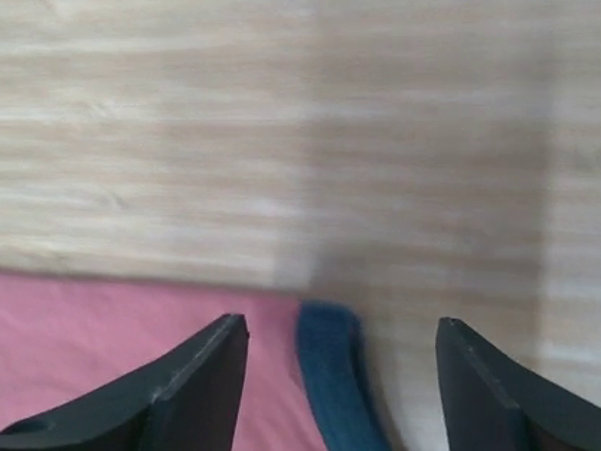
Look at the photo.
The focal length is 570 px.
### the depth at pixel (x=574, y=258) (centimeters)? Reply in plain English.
Approximately 13.7 cm.

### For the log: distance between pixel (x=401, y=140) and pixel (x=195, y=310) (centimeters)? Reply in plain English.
8.5 cm or so.

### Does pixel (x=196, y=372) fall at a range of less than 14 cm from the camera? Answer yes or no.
yes

